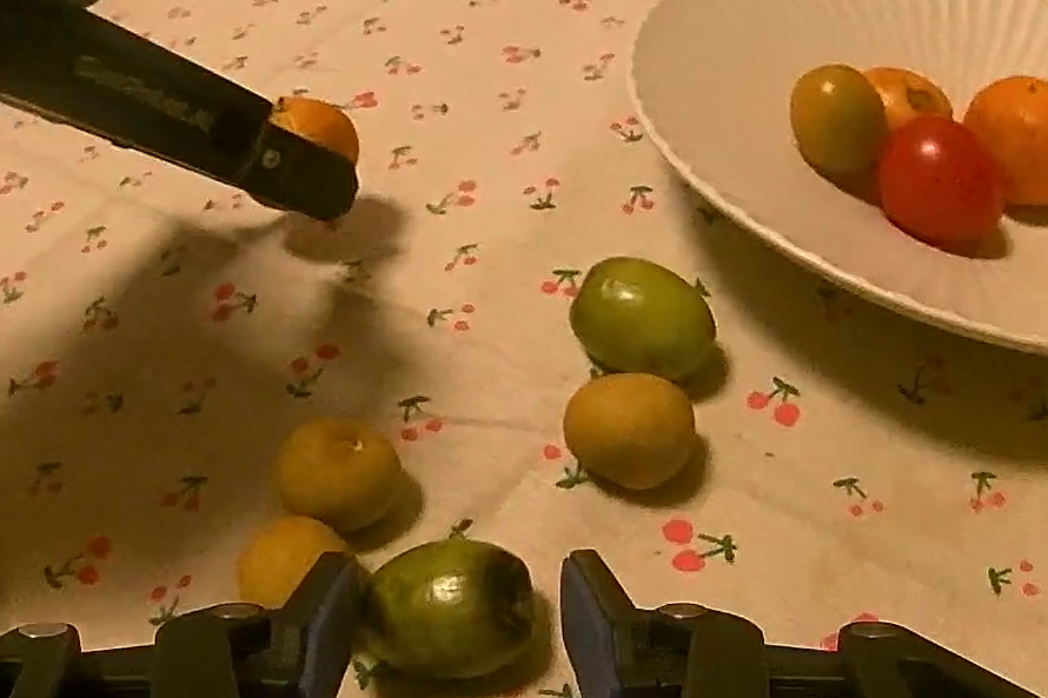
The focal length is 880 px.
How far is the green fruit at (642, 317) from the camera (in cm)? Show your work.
Actual size ≈ 3.5 cm
Opposite edges: (572, 306), (715, 329)
Size in pixels = √((715 - 572)² + (329 - 306)²) = 145 px
Distance from the camera = focal length · actual size / size in pixels = 880 · 3.5 / 145 = 21.2 cm
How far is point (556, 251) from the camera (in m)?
0.249
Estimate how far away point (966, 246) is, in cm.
21.7
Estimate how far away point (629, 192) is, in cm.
26.0
